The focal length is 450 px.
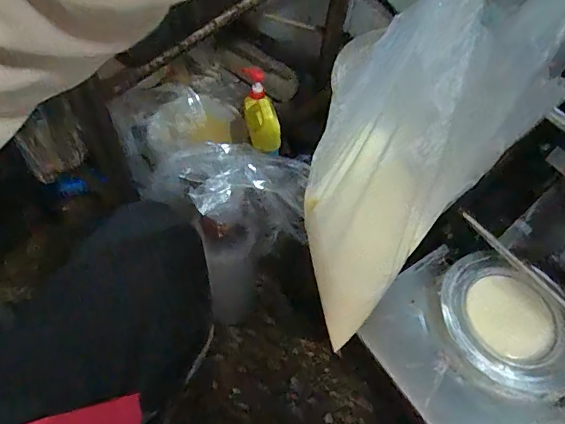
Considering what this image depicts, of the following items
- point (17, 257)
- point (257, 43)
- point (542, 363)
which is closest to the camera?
point (542, 363)

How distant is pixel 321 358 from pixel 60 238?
56.0 centimetres

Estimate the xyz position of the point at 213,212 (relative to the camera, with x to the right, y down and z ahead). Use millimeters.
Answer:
(-77, 0, 492)

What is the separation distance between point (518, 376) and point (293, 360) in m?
0.56

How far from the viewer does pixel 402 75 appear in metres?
0.25

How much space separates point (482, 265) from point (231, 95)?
2.555ft

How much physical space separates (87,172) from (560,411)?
75.6 centimetres

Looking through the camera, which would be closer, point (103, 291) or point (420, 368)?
point (420, 368)

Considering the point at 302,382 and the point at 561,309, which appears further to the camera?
the point at 302,382

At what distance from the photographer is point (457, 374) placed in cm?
38.3

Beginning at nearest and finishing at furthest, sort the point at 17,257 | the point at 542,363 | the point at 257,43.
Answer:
the point at 542,363, the point at 17,257, the point at 257,43

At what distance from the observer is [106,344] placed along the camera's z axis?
2.812ft

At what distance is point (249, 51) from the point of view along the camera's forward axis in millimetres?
1019

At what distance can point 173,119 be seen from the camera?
94.6 centimetres

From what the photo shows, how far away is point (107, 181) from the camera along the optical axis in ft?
2.72

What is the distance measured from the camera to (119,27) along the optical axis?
177 millimetres

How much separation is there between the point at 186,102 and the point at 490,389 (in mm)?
792

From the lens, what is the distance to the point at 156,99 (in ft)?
3.10

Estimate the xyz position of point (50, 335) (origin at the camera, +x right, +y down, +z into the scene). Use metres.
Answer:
(-0.433, 0.230, 0.824)

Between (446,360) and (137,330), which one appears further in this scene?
(137,330)

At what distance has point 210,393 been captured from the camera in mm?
856

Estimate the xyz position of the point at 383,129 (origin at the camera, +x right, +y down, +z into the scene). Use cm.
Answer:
(6.3, -5.1, 27.9)
